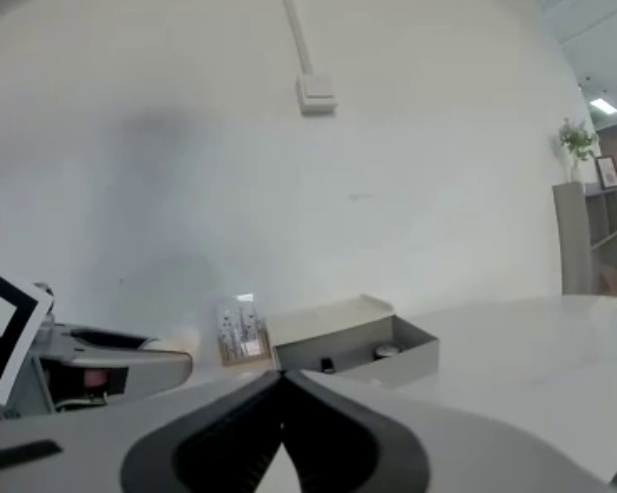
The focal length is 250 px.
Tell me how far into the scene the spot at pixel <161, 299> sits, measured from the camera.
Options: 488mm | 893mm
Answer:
488mm
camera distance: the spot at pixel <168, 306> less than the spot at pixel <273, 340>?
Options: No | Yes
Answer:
No
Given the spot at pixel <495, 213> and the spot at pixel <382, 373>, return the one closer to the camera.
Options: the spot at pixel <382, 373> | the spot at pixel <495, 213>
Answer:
the spot at pixel <382, 373>
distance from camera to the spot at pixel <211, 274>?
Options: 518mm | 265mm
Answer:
518mm
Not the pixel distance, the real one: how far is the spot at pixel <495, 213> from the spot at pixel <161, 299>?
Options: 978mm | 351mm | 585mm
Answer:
978mm
